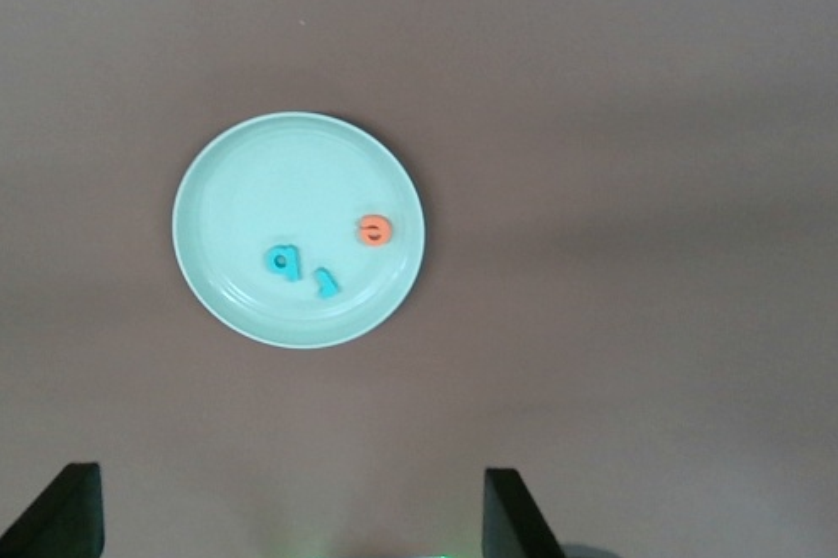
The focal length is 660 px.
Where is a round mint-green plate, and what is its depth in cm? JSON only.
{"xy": [288, 181], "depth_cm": 51.9}
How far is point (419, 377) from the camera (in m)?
0.586
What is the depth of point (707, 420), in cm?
59.0
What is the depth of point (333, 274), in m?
0.547
